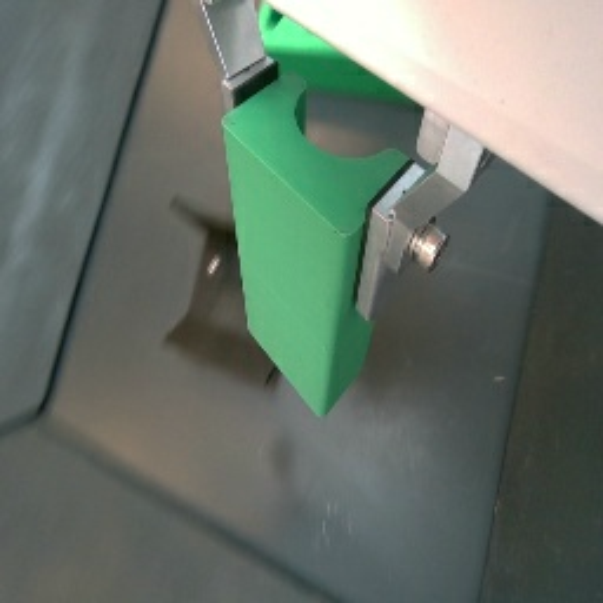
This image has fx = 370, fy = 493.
In the actual world, the spot at column 427, row 97 is how far from the spot at column 335, row 149 in inches? Answer: The straight-line distance between the spot at column 427, row 97 and the spot at column 335, row 149 is 13.0 in.
Tell me how far into the scene the spot at column 229, row 439 sits, measured from the camera. In inches, please. Answer: From the viewpoint of this photo, the spot at column 229, row 439 is 14.9 in away.
Which sits closer to the camera, the spot at column 335, row 149 or the spot at column 335, row 345, in this frame? Answer: Between the spot at column 335, row 149 and the spot at column 335, row 345, the lens is nearest to the spot at column 335, row 345.
What's the range from the camera to the spot at column 427, row 97 in inches? Answer: The depth of the spot at column 427, row 97 is 3.0 in.
